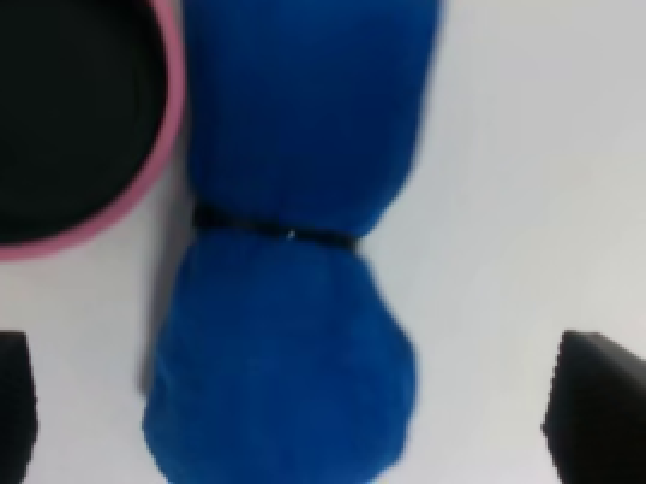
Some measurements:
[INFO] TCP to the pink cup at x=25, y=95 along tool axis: 4.1 inches.
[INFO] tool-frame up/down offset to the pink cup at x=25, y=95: Up: 1.0 inches.
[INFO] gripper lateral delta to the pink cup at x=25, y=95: Left: 2.9 inches.
